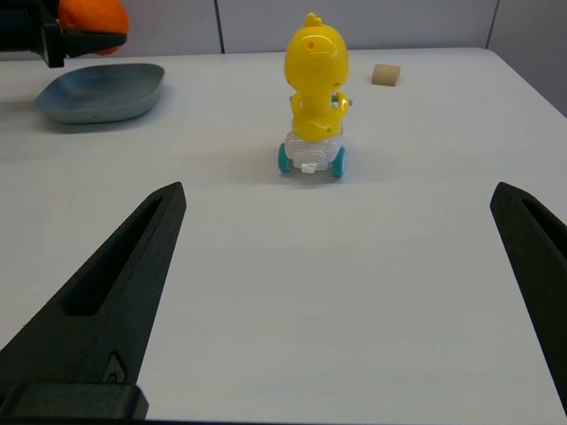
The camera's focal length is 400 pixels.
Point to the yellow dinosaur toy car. [314, 99]
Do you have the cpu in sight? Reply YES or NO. NO
